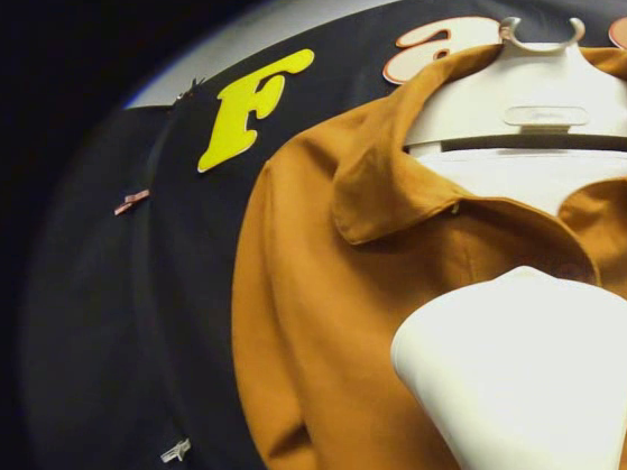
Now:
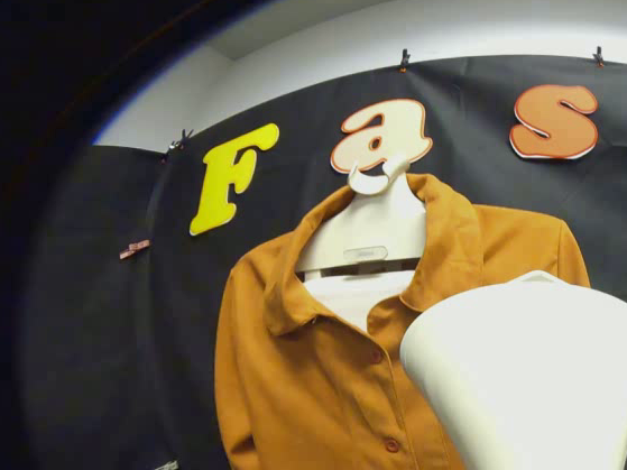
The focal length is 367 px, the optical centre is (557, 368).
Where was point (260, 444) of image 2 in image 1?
[323, 439]
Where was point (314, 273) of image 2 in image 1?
[431, 147]
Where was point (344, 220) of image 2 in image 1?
[487, 80]
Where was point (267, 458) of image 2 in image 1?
[336, 460]
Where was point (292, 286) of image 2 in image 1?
[407, 151]
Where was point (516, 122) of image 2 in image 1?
[612, 44]
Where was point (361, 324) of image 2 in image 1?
[553, 215]
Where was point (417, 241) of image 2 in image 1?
out of view
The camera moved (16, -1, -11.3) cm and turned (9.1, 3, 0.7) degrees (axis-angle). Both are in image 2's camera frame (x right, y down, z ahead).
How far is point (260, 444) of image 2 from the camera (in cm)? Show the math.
In image 1: (323, 439)
Lens distortion: too large to triangulate
Depth by eye ≈ 28.9 cm
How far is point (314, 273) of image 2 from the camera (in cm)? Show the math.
In image 1: (431, 147)
Lens distortion: too large to triangulate
Depth by eye ≈ 29.4 cm
